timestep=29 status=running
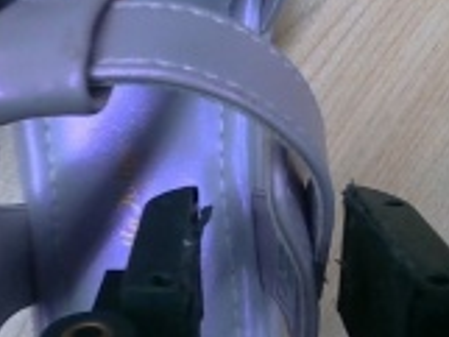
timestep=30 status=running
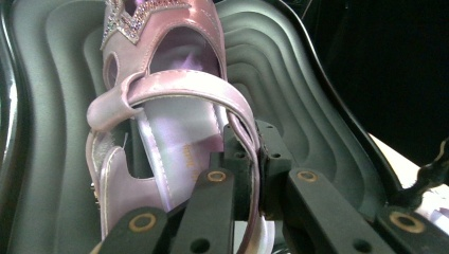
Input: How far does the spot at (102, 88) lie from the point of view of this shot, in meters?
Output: 0.171
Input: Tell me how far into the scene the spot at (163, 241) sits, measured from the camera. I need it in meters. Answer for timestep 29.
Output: 0.086
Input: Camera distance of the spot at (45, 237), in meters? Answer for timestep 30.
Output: 0.125
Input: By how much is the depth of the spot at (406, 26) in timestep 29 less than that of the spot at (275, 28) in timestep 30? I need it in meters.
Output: 0.118
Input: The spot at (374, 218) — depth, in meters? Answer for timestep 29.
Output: 0.091
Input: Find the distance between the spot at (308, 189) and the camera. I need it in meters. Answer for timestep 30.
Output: 0.067
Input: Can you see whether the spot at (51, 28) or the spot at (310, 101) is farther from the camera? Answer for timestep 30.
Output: spot at (310, 101)
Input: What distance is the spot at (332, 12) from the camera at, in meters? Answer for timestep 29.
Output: 0.141
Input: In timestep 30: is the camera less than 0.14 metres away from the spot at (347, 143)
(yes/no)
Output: No
